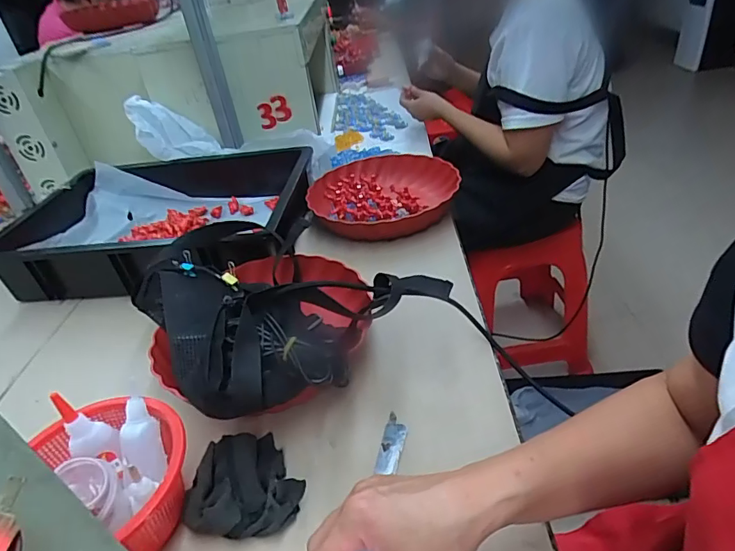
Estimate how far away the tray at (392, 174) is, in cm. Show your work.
Edge pixels: (308, 207), (460, 182)
Actual size ≈ 25.7 cm
Apparent size = sqrt((460 - 308)^2 + (207 - 182)^2) = 154 px
Focal length ≈ 480 px
Depth = focal length * actual size / apparent size = 480 * 25.7 / 154 = 80.1 cm
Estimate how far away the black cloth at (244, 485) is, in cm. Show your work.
Edge pixels: (186, 492), (304, 492)
Actual size ≈ 10.1 cm
Apparent size = 304 - 186 = 118 px
Depth = focal length * actual size / apparent size = 480 * 10.1 / 118 = 41.1 cm
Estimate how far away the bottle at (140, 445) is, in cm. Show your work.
Edge pixels: (134, 396), (153, 481)
Actual size ≈ 7.6 cm
Apparent size = sqrt((153 - 134)^2 + (481 - 396)^2) = 87 px
Depth = focal length * actual size / apparent size = 480 * 7.6 / 87 = 41.9 cm
